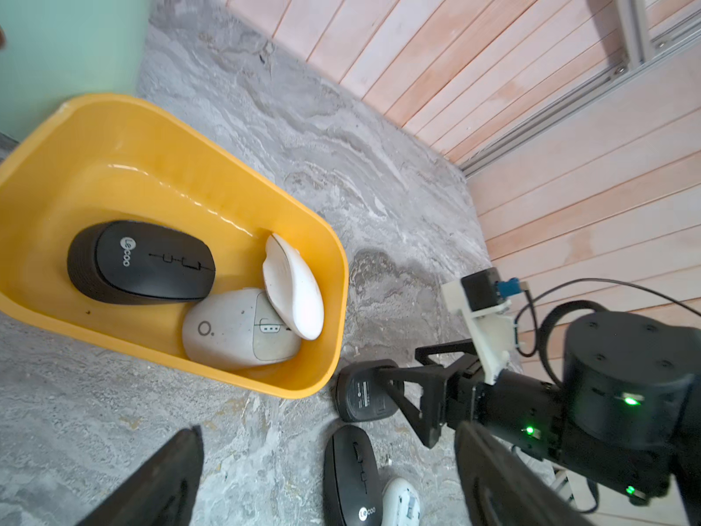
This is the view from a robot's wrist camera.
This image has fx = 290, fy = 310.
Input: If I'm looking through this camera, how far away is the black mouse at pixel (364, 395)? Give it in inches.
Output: 12 inches from the camera.
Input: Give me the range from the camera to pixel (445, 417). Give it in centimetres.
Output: Approximately 26 centimetres.
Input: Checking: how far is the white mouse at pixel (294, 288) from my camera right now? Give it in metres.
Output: 0.25 metres from the camera.
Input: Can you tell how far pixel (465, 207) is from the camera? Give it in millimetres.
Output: Its depth is about 756 millimetres.
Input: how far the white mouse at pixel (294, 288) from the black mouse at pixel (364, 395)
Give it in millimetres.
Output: The distance is about 141 millimetres.
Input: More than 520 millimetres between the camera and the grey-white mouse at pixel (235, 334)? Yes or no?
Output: no
